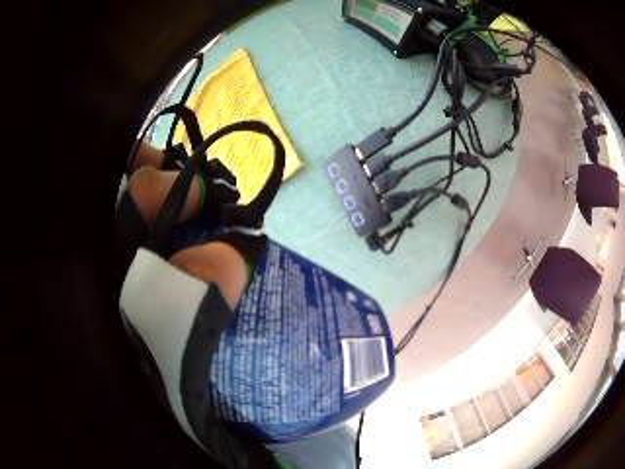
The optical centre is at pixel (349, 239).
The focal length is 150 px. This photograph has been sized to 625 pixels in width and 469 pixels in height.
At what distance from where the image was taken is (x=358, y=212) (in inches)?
5.69

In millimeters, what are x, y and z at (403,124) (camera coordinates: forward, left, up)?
(99, -45, 97)

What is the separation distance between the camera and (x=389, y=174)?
0.392ft

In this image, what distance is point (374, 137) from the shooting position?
11.4 cm

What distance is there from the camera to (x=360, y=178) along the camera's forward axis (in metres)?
0.132

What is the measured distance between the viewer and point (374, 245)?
0.155 meters

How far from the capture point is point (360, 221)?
14.7 cm

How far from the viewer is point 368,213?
14.1 centimetres

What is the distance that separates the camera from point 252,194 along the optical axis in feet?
0.528

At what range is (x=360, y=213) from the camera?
14.4 centimetres
